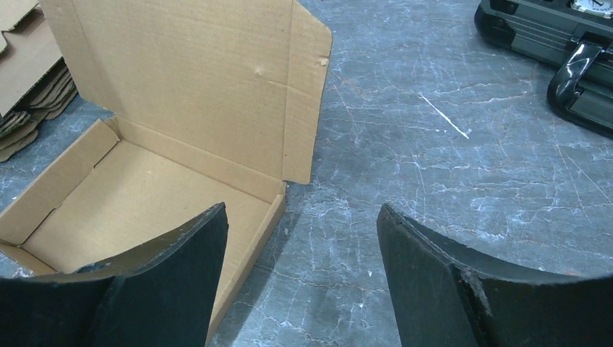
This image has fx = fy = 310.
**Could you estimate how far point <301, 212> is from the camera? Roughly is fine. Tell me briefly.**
Approximately 264 millimeters.

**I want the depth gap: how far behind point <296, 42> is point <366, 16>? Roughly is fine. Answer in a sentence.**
My estimate is 216 millimeters.

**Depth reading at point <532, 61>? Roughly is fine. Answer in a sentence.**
I'd say 328 millimeters.

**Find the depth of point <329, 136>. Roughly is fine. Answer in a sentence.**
That's 301 millimeters.

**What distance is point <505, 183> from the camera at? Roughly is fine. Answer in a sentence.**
Point <505, 183> sits about 260 millimeters away.

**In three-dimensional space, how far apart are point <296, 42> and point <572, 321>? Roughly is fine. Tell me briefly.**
Close to 168 millimeters.

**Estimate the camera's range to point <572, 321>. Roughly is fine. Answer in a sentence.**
I'd estimate 45 millimeters.

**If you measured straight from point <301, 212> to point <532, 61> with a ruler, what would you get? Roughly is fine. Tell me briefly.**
roughly 295 millimeters

